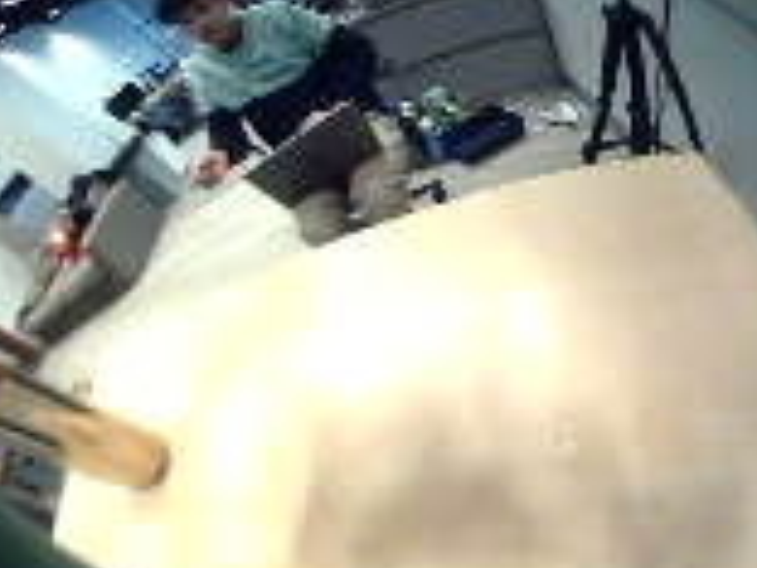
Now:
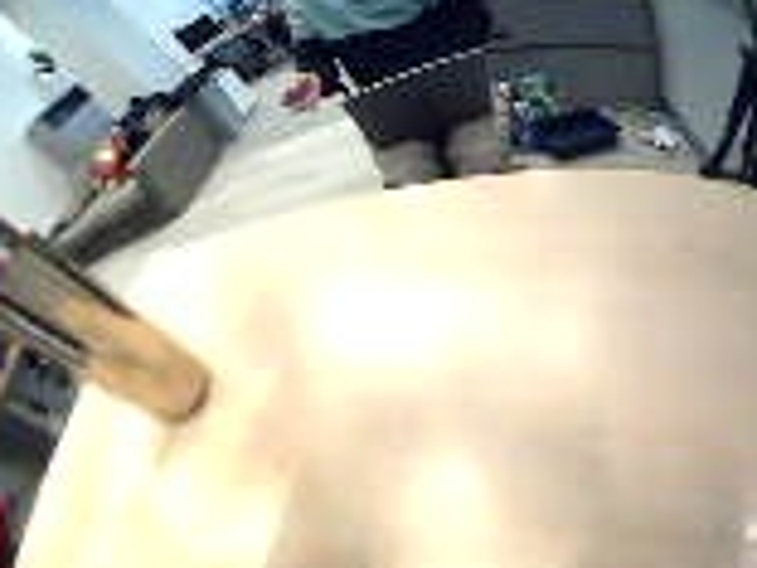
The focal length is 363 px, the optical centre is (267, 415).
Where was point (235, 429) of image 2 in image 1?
[200, 486]
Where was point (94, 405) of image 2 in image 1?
[78, 486]
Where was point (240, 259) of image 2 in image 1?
[179, 339]
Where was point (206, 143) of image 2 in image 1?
[147, 211]
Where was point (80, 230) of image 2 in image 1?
[44, 312]
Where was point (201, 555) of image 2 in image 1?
out of view
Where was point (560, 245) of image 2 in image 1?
[423, 282]
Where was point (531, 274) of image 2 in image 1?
[399, 315]
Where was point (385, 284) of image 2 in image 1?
[289, 346]
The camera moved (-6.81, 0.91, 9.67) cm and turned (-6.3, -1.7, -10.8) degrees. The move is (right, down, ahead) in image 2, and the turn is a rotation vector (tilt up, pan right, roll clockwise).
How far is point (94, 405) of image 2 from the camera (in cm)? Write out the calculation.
In image 1: (78, 486)
Lens distortion: too large to triangulate
Estimated depth ≈ 64.4 cm
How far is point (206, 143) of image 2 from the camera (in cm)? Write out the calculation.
In image 1: (147, 211)
Lens distortion: too large to triangulate
Estimated depth ≈ 254.6 cm
